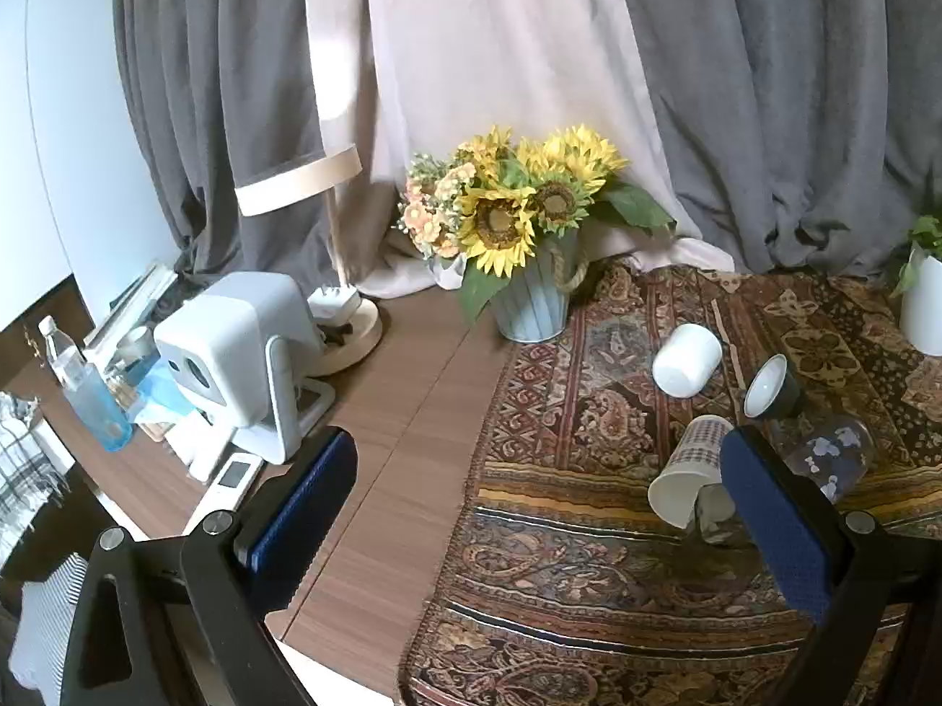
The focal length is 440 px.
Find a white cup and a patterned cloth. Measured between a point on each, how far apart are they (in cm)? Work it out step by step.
White cup: pixel (685, 361), depth ~ 46.0 cm
Patterned cloth: pixel (573, 625), depth ~ 27.2 cm
Gap across the image ~ 22.6 cm
Depth gap = 46.0 - 27.2 = 18.8 cm
Total distance = sqrt(gap across the image**2 + depth gap**2) = sqrt(22.6**2 + 18.8**2) = 29.4 cm
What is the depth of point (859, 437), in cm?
30.5
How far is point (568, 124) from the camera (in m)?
0.573
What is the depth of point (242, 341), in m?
0.369
